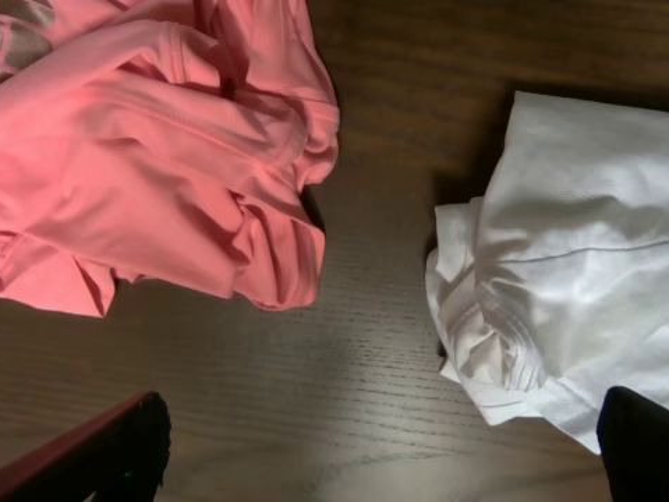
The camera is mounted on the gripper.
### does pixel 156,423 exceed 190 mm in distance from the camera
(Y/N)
N

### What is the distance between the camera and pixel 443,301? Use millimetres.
about 238 mm

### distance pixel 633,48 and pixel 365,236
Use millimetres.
about 171 mm

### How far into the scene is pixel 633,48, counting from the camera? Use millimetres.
about 219 mm

